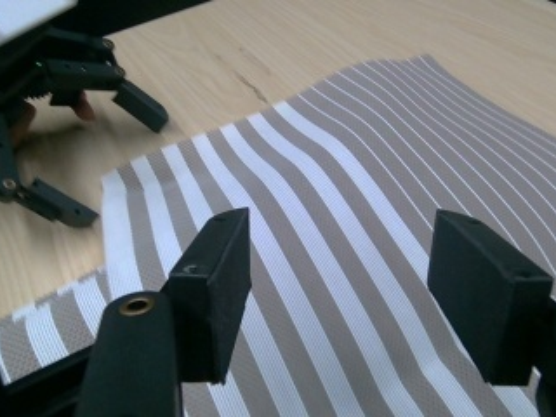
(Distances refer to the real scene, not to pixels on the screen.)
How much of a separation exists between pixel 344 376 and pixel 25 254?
21.0cm

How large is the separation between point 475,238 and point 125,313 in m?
0.071

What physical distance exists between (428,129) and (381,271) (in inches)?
5.14

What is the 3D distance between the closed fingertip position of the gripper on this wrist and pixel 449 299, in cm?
3.7

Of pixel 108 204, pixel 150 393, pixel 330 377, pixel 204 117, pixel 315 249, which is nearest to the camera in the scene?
pixel 150 393

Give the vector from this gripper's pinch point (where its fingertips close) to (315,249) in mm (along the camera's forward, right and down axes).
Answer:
(103, 5, 17)

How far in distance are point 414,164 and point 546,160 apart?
95 millimetres

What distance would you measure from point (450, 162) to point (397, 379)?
6.06 inches

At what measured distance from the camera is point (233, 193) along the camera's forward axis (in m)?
0.254

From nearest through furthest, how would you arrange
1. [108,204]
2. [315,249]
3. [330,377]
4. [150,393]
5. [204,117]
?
[150,393]
[330,377]
[315,249]
[108,204]
[204,117]

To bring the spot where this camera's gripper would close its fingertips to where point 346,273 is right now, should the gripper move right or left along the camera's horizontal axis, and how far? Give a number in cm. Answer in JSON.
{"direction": "right", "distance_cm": 2.2}

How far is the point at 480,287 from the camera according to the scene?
7.5 centimetres

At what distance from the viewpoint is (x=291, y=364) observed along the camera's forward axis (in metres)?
0.186

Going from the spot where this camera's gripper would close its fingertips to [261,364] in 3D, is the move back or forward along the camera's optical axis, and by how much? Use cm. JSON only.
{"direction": "forward", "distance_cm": 7.6}

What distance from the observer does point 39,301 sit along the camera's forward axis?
20.5 cm

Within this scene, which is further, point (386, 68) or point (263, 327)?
point (386, 68)

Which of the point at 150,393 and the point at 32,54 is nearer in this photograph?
the point at 150,393

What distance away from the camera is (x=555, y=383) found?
2.46 inches

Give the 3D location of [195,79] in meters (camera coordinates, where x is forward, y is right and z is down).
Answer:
(0.348, -0.074, -0.118)

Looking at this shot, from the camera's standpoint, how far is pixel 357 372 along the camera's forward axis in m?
0.181

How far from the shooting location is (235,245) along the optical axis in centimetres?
8.5

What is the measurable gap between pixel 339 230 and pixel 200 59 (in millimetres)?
241

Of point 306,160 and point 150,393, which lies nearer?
point 150,393

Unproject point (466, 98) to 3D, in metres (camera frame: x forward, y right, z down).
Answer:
(0.297, 0.154, -0.090)

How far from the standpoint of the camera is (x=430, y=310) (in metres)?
0.195

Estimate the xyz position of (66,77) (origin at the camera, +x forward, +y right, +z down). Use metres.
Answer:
(0.264, -0.142, -0.089)

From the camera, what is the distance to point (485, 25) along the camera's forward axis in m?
0.361
